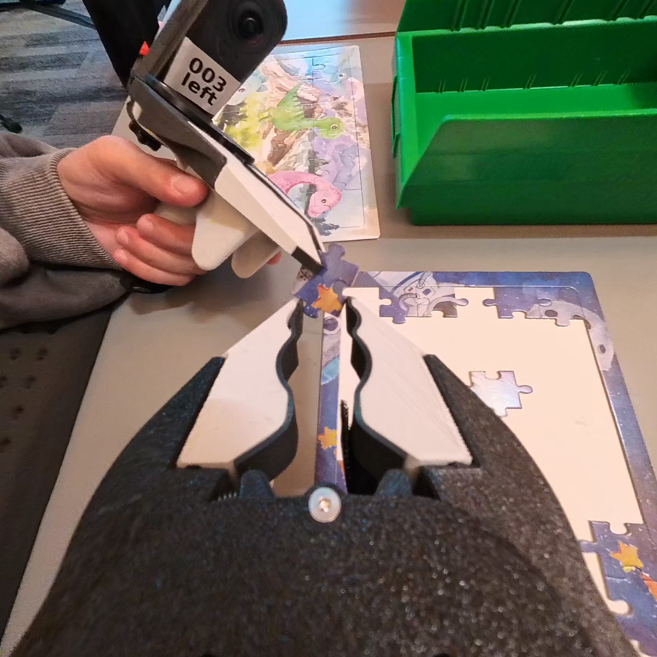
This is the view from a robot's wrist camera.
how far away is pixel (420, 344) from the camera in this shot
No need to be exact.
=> 9 inches
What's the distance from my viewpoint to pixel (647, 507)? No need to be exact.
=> 7 inches
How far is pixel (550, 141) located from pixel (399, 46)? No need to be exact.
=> 8 inches
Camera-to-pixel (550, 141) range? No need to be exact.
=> 7 inches
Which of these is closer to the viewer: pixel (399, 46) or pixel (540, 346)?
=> pixel (540, 346)
